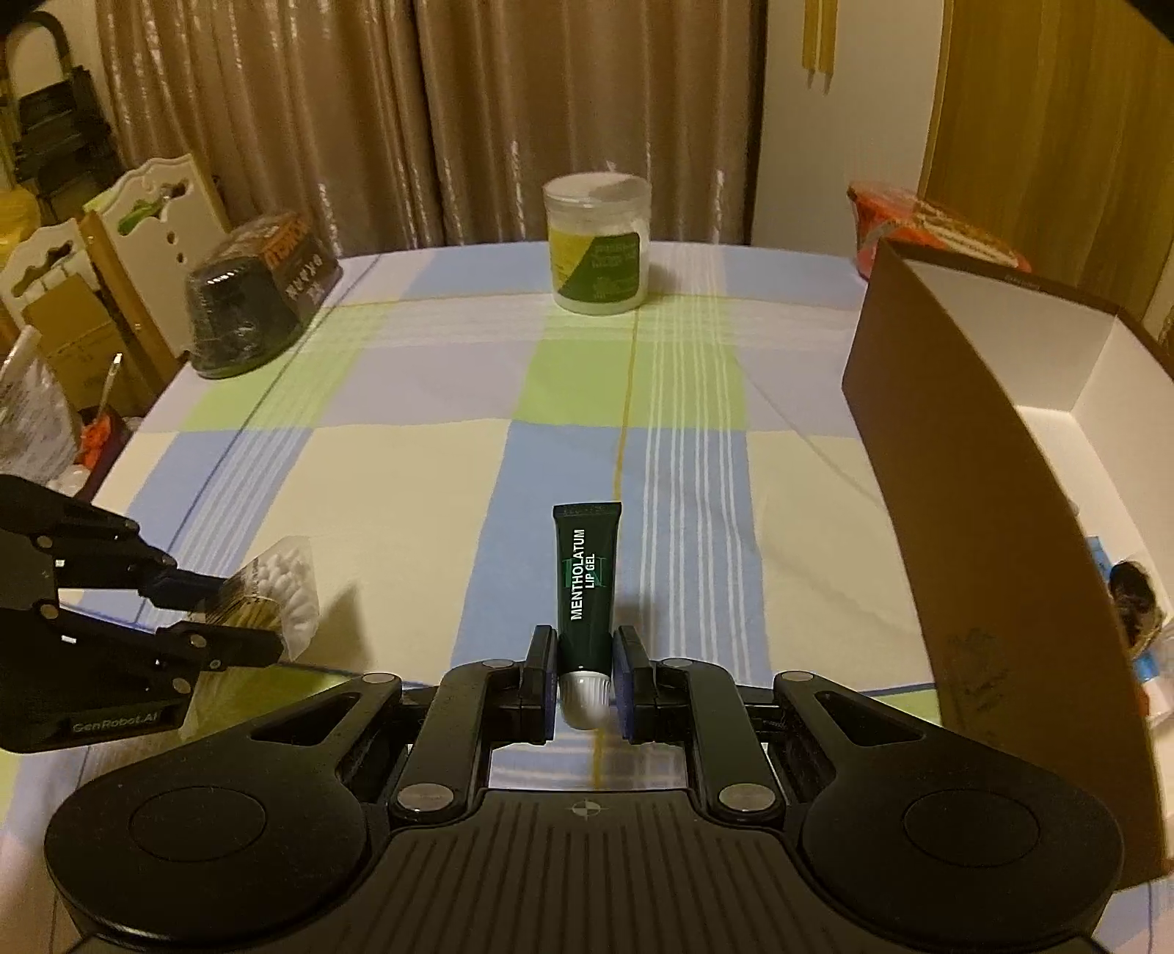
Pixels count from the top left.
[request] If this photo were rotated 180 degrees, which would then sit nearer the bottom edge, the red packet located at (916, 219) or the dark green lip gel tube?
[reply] The red packet.
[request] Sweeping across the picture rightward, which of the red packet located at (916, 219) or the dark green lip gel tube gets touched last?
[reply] The red packet.
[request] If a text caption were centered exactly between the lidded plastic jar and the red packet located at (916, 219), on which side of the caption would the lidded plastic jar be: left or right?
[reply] Left.
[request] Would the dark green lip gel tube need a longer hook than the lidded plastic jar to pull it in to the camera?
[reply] No.
